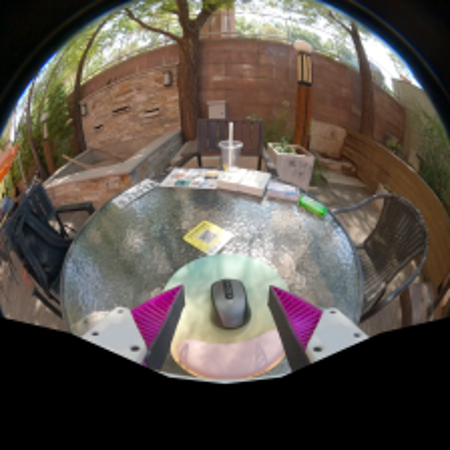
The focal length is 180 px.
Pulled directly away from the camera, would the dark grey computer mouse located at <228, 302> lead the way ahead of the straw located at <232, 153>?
No.
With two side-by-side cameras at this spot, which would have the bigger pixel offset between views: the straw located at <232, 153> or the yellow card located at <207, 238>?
The yellow card.
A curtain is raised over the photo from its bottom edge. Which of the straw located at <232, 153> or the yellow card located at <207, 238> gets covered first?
The yellow card.
